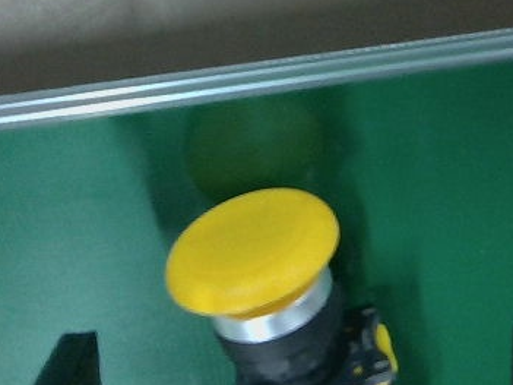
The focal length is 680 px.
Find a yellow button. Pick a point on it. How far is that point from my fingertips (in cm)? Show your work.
Where the fingertips would meet: pixel (301, 343), depth: about 16.0 cm
Yellow button: pixel (256, 251), depth: about 15.2 cm
Ahead = object depth - fingertip depth = 15.2 - 16.0 = -0.8 cm
Right of the fingertips: about -1.1 cm
Down from the fingertips: about -2.4 cm
Straight-line distance = sqrt(ahead^2 + right^2 + down^2) = sqrt((-0.8)^2 + (-1.1)^2 + (-2.4)^2) = 2.8 cm
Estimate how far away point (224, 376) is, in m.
0.176
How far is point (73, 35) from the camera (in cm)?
22.4
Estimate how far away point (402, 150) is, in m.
0.159
